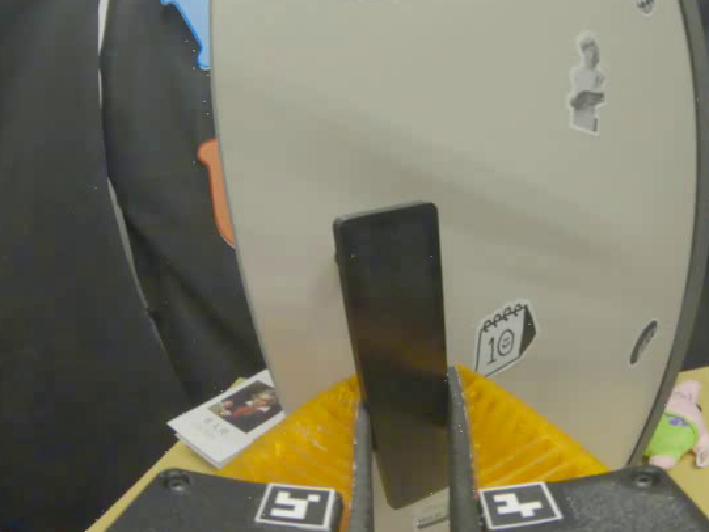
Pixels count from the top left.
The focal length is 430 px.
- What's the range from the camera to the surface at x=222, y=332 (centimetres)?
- 100.8 centimetres
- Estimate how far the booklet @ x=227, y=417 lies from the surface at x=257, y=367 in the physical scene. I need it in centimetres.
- 33.6 centimetres
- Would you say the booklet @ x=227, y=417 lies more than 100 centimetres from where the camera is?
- No
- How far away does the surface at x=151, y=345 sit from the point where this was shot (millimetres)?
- 1026 millimetres
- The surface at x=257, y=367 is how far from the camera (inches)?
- 40.0 inches
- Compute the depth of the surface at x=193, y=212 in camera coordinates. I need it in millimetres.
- 936 millimetres
